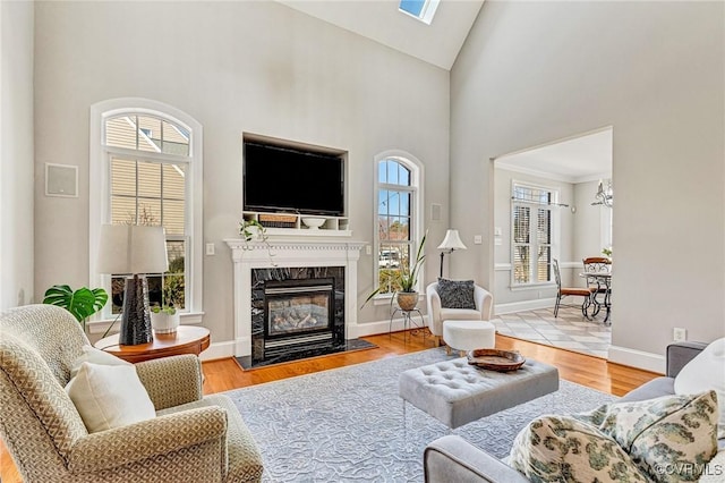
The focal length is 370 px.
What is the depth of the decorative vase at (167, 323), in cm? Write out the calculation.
Endpoints: (151, 322), (179, 322)
Actual span ≈ 19.6 cm
Apparent span = 179 - 151 = 28 px
Distance from the camera = focal length * actual span / apparent span = 370 * 19.6 / 28 = 259.0 cm
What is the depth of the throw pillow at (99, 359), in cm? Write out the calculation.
Endpoints: (70, 376), (129, 363)
Actual span ≈ 25.3 cm
Apparent span = sqrt((129 - 70)^2 + (376 - 363)^2) = 60 px
Distance from the camera = focal length * actual span / apparent span = 370 * 25.3 / 60 = 156.0 cm
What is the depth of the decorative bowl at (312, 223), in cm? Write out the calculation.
Endpoints: (301, 219), (326, 220)
Actual span ≈ 30.6 cm
Apparent span = sqrt((326 - 301)^2 + (220 - 219)^2) = 25 px
Distance from the camera = focal length * actual span / apparent span = 370 * 30.6 / 25 = 452.9 cm
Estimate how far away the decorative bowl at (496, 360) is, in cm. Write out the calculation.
Endpoints: (466, 357), (524, 363)
Actual span ≈ 38.0 cm
Apparent span = sqrt((524 - 466)^2 + (363 - 357)^2) = 58 px
Distance from the camera = focal length * actual span / apparent span = 370 * 38.0 / 58 = 242.4 cm
